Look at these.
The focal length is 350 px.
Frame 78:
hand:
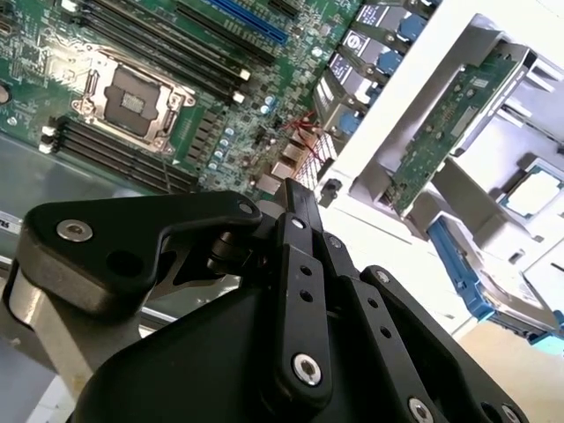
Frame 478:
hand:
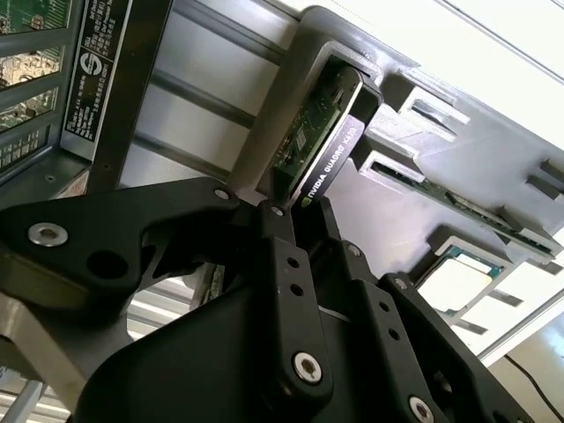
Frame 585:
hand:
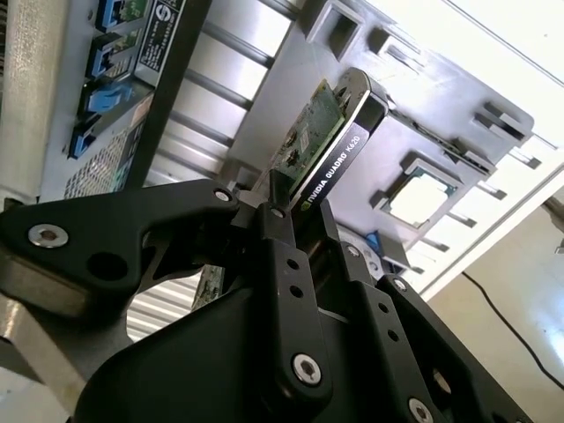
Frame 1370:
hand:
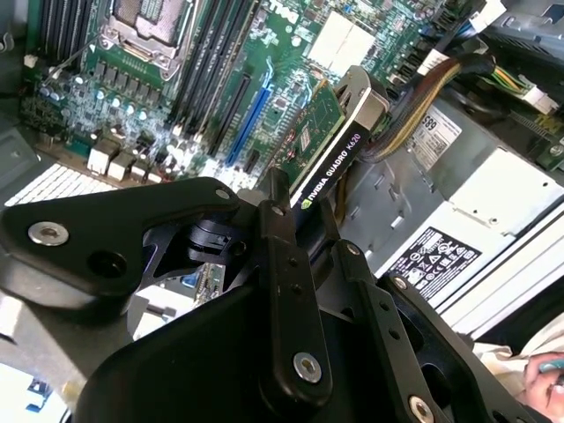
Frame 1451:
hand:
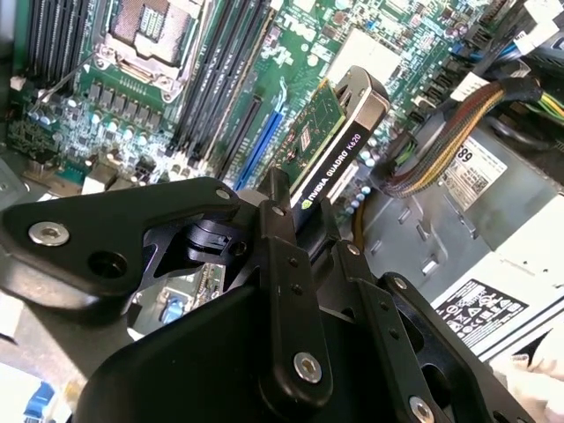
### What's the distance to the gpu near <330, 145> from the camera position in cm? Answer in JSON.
{"value_cm": 12.6}

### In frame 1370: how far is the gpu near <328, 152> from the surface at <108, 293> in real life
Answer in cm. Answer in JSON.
{"value_cm": 8.8}

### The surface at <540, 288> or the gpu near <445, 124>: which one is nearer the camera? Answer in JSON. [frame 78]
{"value": "gpu near <445, 124>"}

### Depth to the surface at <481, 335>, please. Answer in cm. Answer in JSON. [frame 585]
{"value_cm": 181.4}

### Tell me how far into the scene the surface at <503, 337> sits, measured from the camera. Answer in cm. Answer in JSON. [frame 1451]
{"value_cm": 23.7}

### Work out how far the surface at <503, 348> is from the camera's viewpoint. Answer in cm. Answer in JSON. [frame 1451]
{"value_cm": 24.2}

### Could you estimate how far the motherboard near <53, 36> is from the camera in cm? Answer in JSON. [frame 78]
{"value_cm": 29.7}

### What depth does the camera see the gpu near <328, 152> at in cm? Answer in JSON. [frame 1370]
{"value_cm": 12.6}

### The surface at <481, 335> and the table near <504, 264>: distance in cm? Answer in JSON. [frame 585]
{"value_cm": 49.5}

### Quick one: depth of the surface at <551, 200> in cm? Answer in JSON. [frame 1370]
{"value_cm": 22.6}

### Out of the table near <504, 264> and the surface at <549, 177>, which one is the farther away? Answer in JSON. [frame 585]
{"value": "table near <504, 264>"}

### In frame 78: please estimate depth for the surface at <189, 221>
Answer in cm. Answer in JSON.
{"value_cm": 9.0}

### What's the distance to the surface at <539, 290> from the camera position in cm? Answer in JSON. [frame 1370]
{"value_cm": 51.6}

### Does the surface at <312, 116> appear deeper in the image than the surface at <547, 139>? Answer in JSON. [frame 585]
{"value": false}

